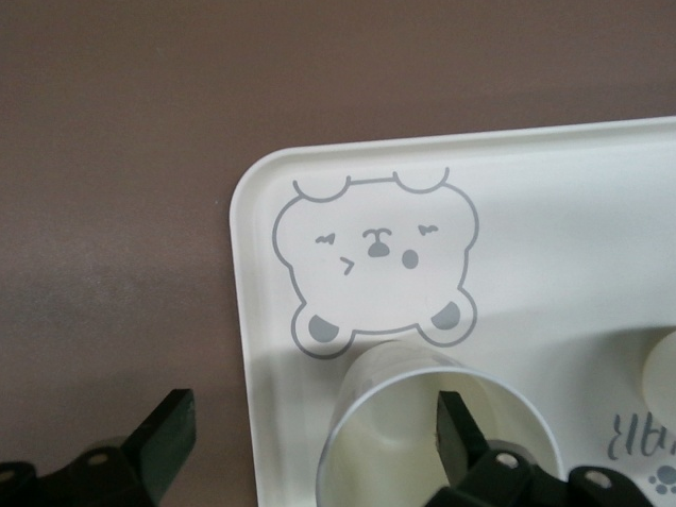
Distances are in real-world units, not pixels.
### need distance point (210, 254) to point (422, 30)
approximately 0.157m

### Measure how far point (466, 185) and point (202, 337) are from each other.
approximately 0.154m

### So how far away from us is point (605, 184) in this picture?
approximately 0.208m

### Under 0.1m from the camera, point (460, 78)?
no

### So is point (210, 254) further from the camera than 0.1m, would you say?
yes

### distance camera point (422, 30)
approximately 0.210m

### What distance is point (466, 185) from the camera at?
approximately 0.207m

